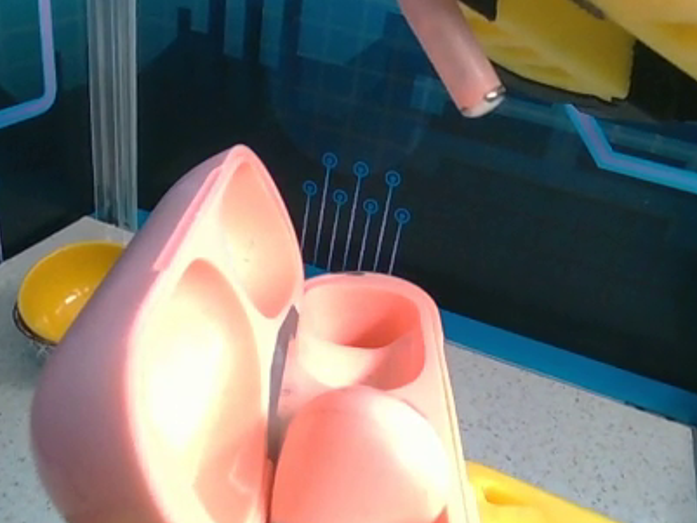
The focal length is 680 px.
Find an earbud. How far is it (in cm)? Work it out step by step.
Pixel: (362, 473)
Edge pixels: (273, 484), (443, 512)
Span in pixels = √((443 - 273)² + (512 - 484)²) = 172 px
Actual span ≈ 1.4 cm
Distance from the camera = focal length · actual span / span in pixels = 680 · 1.4 / 172 = 5.5 cm
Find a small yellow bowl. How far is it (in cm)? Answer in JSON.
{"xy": [59, 284], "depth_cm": 58.3}
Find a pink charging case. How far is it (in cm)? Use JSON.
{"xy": [176, 379], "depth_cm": 5.5}
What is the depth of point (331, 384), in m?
0.080
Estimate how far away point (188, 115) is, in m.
0.781
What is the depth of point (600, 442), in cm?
59.9
